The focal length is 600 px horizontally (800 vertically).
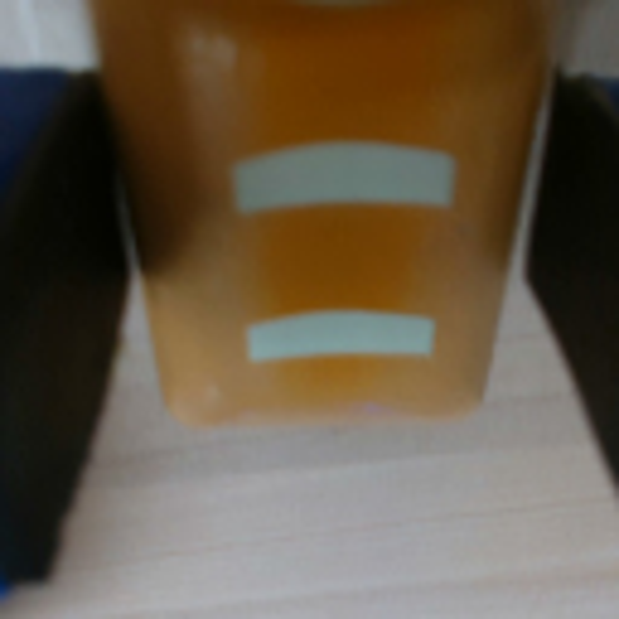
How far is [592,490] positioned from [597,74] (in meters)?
0.07

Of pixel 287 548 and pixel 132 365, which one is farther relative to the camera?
pixel 287 548

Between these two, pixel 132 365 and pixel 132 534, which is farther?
pixel 132 534

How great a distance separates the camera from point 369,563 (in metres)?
0.14

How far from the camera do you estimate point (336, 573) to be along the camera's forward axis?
5.43 inches

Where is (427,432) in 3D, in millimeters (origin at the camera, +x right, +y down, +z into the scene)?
(22, 18, 114)

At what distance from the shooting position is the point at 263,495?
12.3 centimetres

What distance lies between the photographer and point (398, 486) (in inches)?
4.80

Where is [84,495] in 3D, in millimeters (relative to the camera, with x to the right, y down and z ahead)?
(-46, 29, 123)

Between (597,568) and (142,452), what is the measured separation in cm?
10.3

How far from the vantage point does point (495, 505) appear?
4.92 inches

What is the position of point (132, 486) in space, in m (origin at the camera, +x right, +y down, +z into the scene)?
(-0.036, 0.027, 0.121)

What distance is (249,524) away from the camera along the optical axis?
0.13 meters

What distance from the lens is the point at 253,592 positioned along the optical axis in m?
0.14

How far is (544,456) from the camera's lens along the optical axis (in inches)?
4.61

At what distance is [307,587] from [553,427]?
0.207 feet

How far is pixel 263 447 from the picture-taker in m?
0.12

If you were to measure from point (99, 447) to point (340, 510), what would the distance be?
0.162 feet

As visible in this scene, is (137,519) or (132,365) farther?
(137,519)

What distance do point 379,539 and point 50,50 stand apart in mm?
96

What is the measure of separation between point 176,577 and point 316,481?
42 mm
